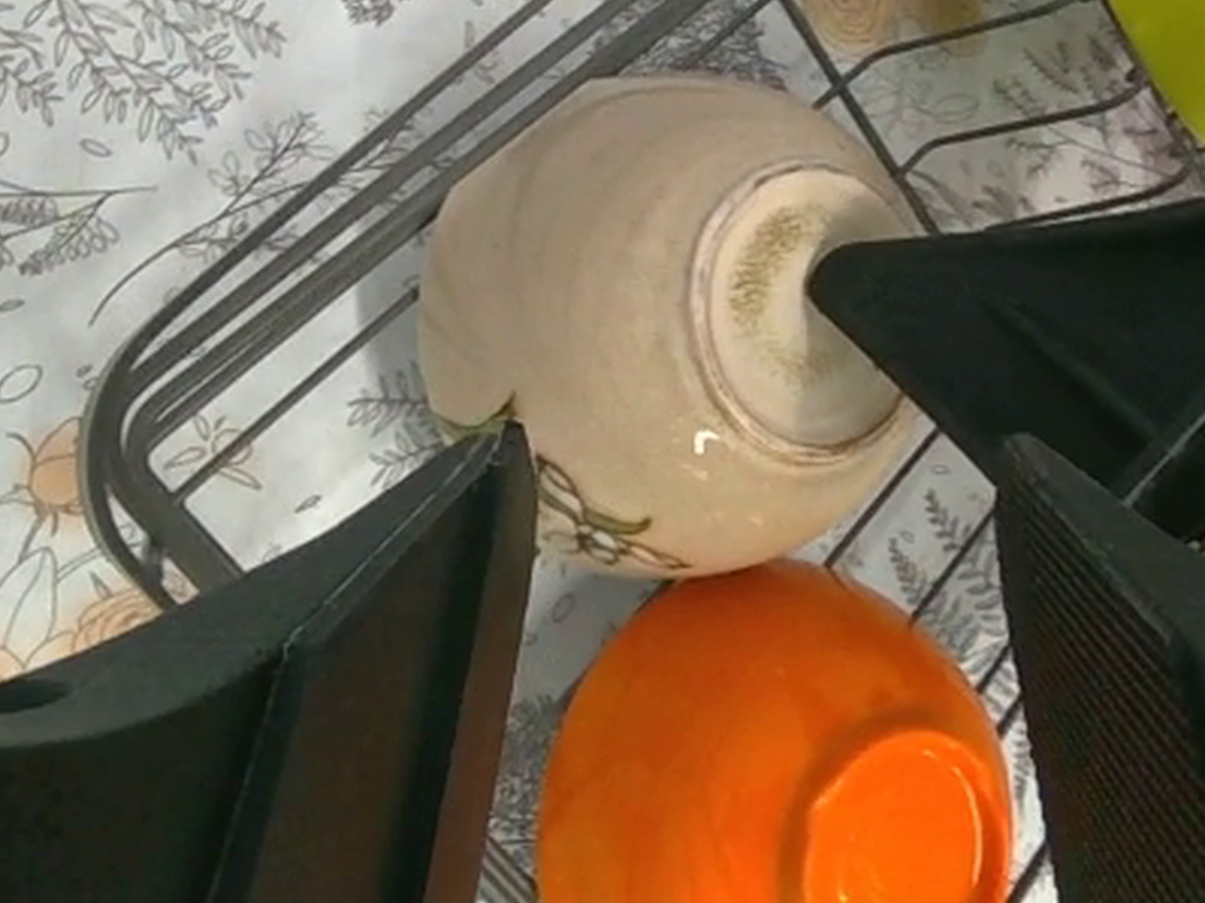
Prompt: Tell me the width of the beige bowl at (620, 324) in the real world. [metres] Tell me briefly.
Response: In reality, the beige bowl at (620, 324) is 0.085 metres wide.

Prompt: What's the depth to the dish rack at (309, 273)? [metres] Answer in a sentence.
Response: The dish rack at (309, 273) has a depth from the camera of 0.289 metres.

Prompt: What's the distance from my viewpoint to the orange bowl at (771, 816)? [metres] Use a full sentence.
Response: The distance between the camera and the orange bowl at (771, 816) comes out to 0.253 metres.

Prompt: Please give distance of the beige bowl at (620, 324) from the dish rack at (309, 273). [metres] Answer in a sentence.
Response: The distance separating the beige bowl at (620, 324) and the dish rack at (309, 273) is roughly 0.089 metres.

